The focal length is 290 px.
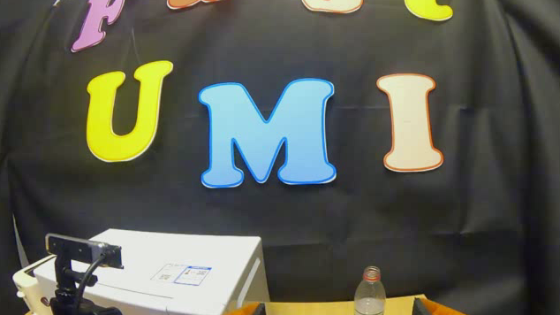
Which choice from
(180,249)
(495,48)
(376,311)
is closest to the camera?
(376,311)

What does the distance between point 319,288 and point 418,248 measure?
11.92 inches

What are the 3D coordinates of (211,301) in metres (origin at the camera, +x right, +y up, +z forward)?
(-0.100, -0.209, 0.322)

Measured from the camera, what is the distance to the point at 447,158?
0.682 metres

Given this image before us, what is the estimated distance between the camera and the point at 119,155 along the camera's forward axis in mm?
746

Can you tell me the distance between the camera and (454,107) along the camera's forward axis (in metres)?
0.685

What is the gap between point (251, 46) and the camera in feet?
2.442

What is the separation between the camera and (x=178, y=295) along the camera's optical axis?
0.336 meters

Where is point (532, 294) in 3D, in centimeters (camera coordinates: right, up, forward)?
(72.5, -44.5, 47.9)

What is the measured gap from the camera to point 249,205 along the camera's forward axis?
2.411ft

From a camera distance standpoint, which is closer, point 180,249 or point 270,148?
point 180,249

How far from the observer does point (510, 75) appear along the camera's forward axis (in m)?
0.612

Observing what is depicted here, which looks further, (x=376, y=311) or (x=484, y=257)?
(x=484, y=257)

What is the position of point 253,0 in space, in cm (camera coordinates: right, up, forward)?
(-10.7, 55.1, 74.8)

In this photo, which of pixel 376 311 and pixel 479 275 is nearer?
pixel 376 311

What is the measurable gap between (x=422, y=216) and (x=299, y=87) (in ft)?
1.700

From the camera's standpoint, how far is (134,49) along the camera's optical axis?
0.757 meters

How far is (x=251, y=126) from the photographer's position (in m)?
0.741

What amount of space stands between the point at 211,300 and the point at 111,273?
0.705 feet

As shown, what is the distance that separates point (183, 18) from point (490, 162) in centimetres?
104.9

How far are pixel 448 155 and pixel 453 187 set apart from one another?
103 millimetres

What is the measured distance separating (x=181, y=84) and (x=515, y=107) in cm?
97.0

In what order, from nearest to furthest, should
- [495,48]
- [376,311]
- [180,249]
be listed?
[376,311] → [180,249] → [495,48]
